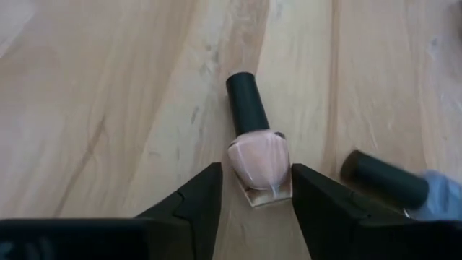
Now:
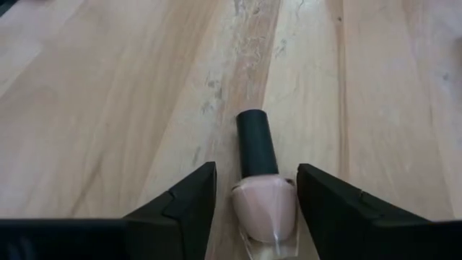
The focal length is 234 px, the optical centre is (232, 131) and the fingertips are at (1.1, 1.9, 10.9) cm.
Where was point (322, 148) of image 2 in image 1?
[312, 108]
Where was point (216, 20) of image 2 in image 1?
out of view
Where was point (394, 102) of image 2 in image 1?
[383, 67]
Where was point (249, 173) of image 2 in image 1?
[243, 131]
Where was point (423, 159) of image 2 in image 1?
[405, 119]
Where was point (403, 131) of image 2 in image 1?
[388, 94]
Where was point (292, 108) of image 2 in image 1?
[286, 71]
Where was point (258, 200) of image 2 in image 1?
[252, 154]
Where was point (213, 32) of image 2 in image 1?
out of view
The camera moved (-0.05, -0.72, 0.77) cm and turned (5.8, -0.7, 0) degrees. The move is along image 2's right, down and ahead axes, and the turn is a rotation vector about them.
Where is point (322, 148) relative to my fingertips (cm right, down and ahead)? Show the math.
In image 1: (312, 108)
Lens distortion: small
Without the rotation = (312, 108) rotated by (-5.8, 0.7, 0) degrees = (315, 132)
Shift in y = 132 − 148 = -16 px
Pixels from centre = 132 − 131 = 1 px
Depth = (focal length × move down − pixels from centre × move ahead) / shift = (234 × (-0.72) − 1 × 0.77) / (-16) = (-168.48 − 0.77) / (-16) = -169.25 / (-16) = 10.6 cm
Right of the camera = (x − centre x) × depth / focal length = (322 − 232) × 10.6 / 234 = 4.1 cm
Down from the camera = (y − centre y) × depth / focal length = (148 − 131) × 10.6 / 234 = 0.8 cm
Offset = (right, down, depth) − fingertips = (4.1, 0.8, 10.6) − (1.1, 1.9, 10.9) = (3.0, -1.1, -0.3) cm
If I closed now, would that point be between the fingertips? maybe
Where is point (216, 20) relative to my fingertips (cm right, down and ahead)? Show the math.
In image 1: out of view, so can't triangulate
Estimated depth ≈ 13.7 cm
Right of the camera = (x − centre x) × depth / focal length = (216 − 232) × 13.7 / 234 = -0.9 cm
Down from the camera = (y − centre y) × depth / focal length = (20 − 131) × 13.7 / 234 = -6.5 cm
Offset = (right, down, depth) − fingertips = (-0.9, -6.5, 13.7) − (1.1, 1.9, 10.9) = (-2.0, -8.4, 2.8) cm
If I closed now, would that point be between the fingertips? no
